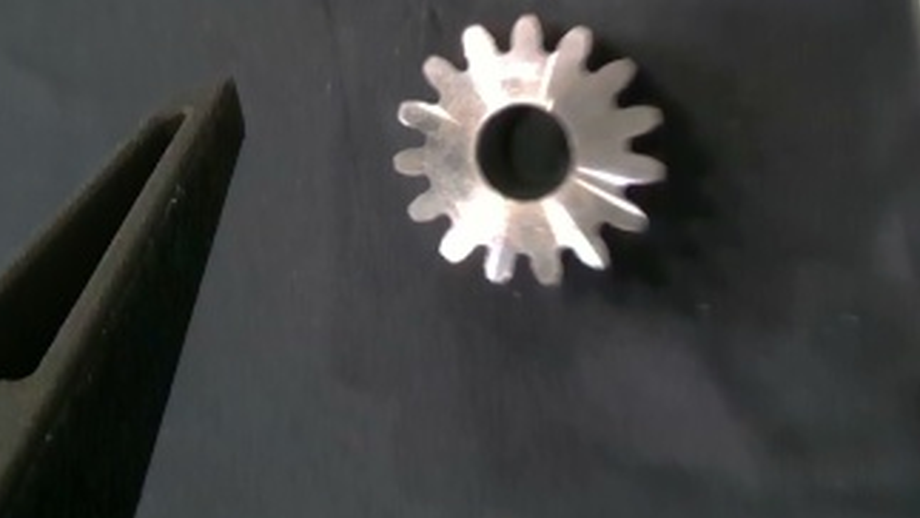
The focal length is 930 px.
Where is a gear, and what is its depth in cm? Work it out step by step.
Location: (528, 217)
Opposite edges: (524, 253), (538, 17)
Size in pixels = √((538 - 524)² + (253 - 17)²) = 236 px
Actual size ≈ 3.7 cm
Distance from the camera = focal length × actual size / size in pixels = 930 × 3.7 / 236 = 14.6 cm
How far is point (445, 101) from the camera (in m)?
0.147
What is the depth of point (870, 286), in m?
0.163
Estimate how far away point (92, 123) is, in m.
0.182
